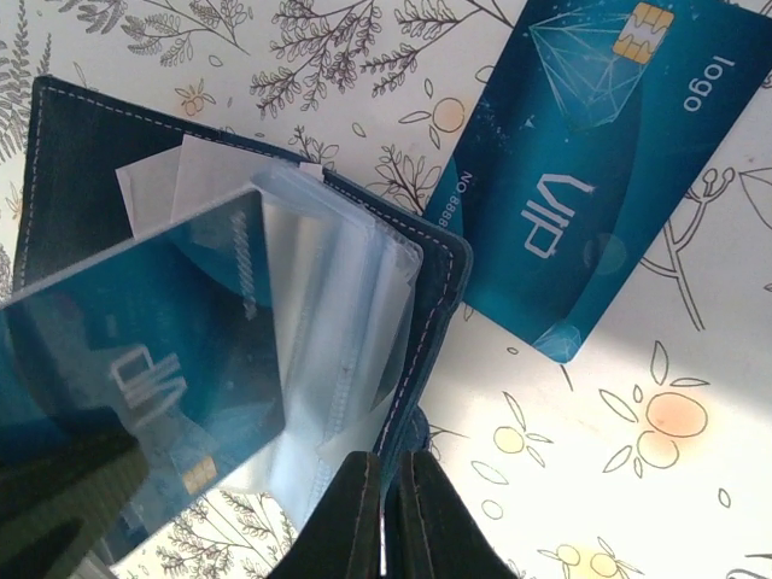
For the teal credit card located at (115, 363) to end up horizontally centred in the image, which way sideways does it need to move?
right
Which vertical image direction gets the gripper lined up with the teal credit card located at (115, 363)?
up
